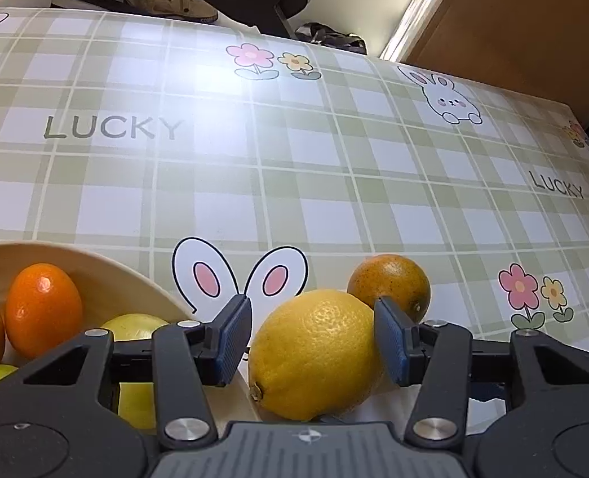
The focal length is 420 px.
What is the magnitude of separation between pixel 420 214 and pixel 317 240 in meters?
0.09

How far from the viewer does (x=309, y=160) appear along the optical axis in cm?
27.8

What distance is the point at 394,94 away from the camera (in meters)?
0.36

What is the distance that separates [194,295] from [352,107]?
20.3cm

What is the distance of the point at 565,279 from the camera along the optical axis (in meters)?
0.30

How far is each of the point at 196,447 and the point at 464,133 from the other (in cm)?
37.2

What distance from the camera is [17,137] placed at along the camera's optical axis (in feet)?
0.70

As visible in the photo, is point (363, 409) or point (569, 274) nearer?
point (363, 409)

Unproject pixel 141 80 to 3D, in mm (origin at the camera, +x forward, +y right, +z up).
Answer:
(269, -109, 110)

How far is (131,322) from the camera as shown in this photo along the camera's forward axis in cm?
14.5

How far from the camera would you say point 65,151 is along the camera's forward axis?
0.722ft

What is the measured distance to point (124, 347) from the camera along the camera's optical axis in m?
0.10

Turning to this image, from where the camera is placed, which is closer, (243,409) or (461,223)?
(243,409)

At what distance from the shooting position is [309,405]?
0.15 m

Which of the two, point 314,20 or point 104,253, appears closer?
point 104,253

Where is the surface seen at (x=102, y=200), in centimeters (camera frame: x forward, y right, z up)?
(21.4, -10.6, 2.0)

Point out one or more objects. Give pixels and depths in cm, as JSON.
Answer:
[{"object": "worktop", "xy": [319, 174], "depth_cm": 27.3}, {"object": "big lemon", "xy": [313, 354], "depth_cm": 15.3}]

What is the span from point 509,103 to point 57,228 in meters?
0.48
